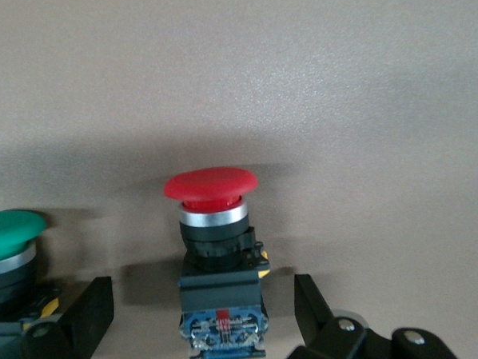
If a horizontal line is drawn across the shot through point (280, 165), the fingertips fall below it.
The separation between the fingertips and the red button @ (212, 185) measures 2.6 inches.
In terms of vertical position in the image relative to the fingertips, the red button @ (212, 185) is further up.
